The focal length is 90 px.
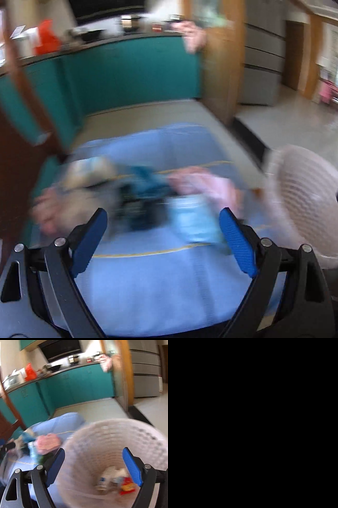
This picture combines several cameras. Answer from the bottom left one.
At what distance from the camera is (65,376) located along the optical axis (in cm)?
144.5

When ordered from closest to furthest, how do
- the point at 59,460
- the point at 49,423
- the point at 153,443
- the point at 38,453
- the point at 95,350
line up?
the point at 59,460 < the point at 153,443 < the point at 38,453 < the point at 49,423 < the point at 95,350

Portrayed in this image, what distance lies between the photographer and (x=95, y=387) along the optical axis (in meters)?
1.557

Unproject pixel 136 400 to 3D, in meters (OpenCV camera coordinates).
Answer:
(0.980, -0.449, 1.421)

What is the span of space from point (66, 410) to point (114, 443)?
4.985 feet

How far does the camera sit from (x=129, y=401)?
45.70 inches

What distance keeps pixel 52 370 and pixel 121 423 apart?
187.5 cm

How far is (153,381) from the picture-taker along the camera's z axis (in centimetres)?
119.1

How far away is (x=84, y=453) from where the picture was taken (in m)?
0.266

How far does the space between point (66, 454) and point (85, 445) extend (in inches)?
2.93

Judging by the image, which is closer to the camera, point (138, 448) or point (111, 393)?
point (138, 448)

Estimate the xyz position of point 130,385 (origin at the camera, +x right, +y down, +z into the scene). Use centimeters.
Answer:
(63.1, -54.9, 103.7)

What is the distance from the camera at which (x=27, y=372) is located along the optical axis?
3.209 feet

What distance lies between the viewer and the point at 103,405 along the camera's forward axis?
1492mm

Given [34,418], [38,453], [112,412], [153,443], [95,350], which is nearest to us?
[153,443]

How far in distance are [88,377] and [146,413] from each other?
115.6 centimetres

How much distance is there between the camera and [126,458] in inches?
3.63

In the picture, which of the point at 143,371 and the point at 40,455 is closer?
the point at 40,455

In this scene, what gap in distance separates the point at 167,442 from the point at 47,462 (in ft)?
0.804

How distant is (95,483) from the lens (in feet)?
0.915

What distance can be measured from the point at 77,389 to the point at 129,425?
4.990ft

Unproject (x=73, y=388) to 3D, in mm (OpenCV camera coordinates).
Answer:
(-205, -673, 1579)

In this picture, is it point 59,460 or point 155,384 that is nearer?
point 59,460
